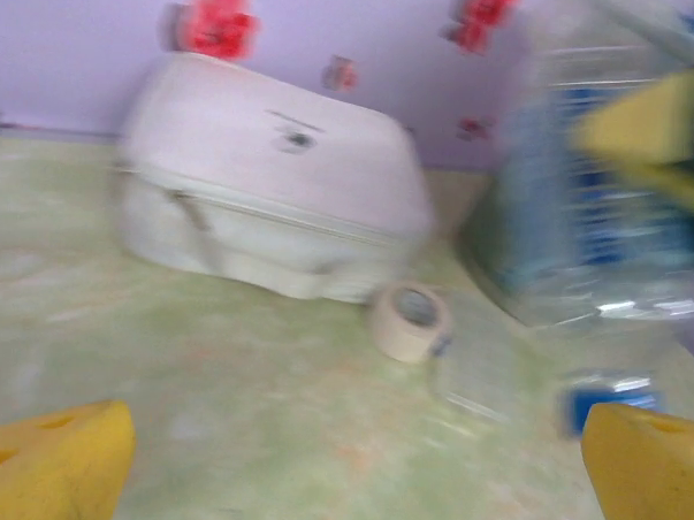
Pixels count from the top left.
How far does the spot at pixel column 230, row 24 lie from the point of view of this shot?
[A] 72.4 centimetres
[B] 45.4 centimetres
B
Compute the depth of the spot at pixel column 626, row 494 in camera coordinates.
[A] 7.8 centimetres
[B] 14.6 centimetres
A
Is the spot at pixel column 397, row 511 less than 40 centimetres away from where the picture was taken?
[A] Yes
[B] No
A
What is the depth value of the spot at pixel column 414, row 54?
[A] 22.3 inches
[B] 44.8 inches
A
